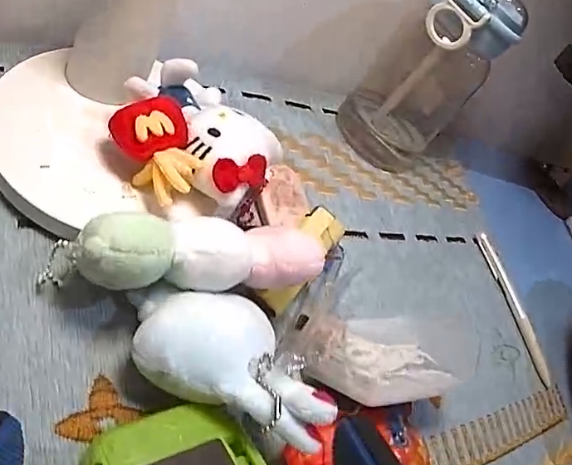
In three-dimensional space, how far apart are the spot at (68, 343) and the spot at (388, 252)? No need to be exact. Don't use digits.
Twenty-three centimetres.
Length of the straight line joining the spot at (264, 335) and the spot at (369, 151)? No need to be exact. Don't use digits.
Twenty-three centimetres.
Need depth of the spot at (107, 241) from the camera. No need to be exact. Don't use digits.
Nineteen centimetres.
